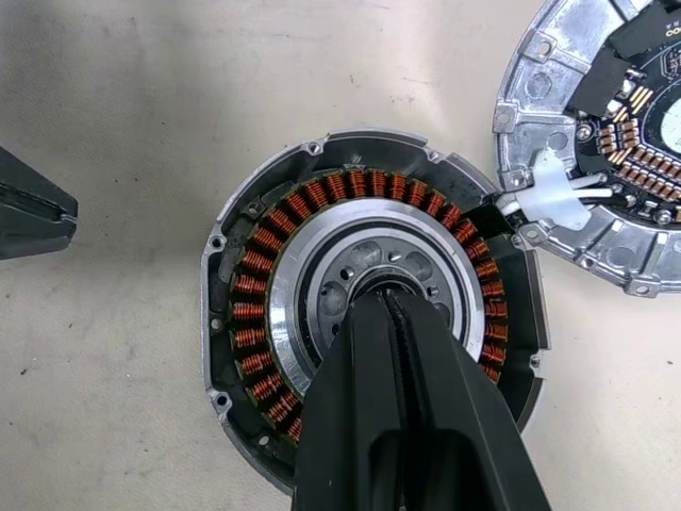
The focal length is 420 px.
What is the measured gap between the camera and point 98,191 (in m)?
0.114

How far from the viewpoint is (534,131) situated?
0.108m

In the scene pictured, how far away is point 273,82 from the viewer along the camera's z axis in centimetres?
13.6

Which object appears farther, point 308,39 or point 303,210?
point 308,39

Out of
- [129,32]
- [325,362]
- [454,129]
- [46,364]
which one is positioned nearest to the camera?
[325,362]

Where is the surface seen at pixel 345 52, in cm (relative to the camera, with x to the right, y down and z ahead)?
(0.3, -7.2, 14.7)

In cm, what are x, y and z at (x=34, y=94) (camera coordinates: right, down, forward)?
(-8.3, -4.5, 11.4)

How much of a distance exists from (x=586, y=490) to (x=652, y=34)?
141 mm

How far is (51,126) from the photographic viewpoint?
4.46 inches

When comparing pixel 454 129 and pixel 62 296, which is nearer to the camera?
pixel 62 296

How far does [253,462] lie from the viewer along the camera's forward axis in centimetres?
8.6

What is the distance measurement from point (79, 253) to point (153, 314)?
0.081 feet

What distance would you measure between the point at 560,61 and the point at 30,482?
157 mm

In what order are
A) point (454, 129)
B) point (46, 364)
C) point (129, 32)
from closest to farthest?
point (46, 364), point (129, 32), point (454, 129)

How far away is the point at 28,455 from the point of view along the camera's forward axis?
0.098 metres

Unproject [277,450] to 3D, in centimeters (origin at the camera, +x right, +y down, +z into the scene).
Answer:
(-1.3, 4.3, 9.4)

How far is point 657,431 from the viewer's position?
6.30 inches

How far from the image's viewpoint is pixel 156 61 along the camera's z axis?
12.6 centimetres

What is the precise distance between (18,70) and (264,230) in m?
0.083

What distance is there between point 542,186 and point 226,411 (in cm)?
9.6

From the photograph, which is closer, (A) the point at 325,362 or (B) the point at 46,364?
(A) the point at 325,362

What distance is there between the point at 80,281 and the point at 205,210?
0.122ft

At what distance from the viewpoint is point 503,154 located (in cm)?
11.2
